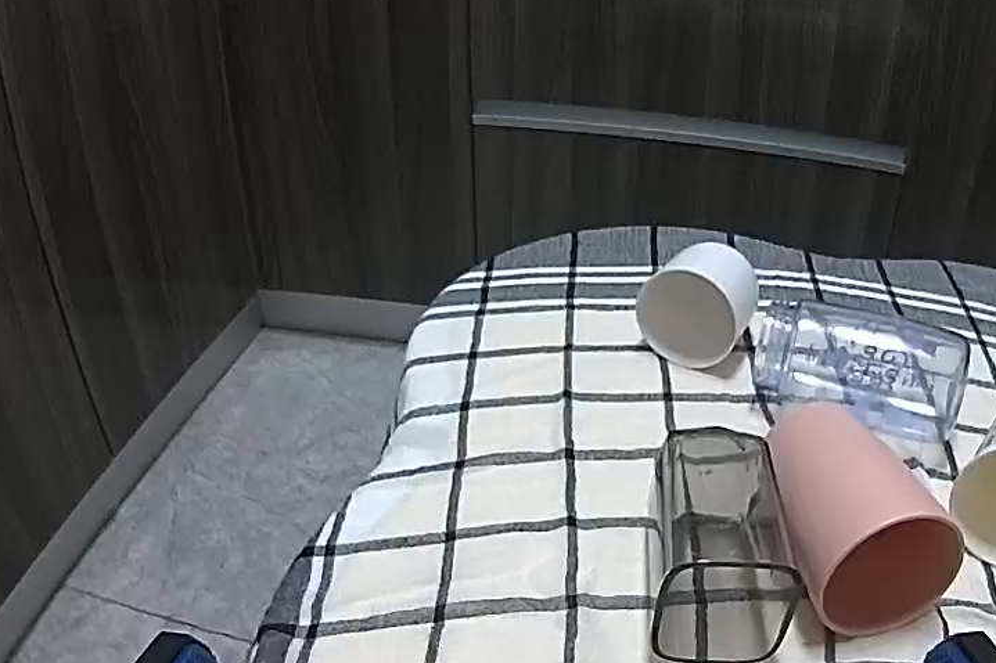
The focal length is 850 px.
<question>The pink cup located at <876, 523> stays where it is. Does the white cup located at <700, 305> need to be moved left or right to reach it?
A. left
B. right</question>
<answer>B</answer>
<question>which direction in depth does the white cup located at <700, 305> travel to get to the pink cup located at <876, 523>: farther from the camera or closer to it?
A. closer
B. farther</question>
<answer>A</answer>
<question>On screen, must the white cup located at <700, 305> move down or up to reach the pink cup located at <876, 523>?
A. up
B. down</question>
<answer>B</answer>
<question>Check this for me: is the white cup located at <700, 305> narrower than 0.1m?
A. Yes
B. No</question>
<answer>A</answer>
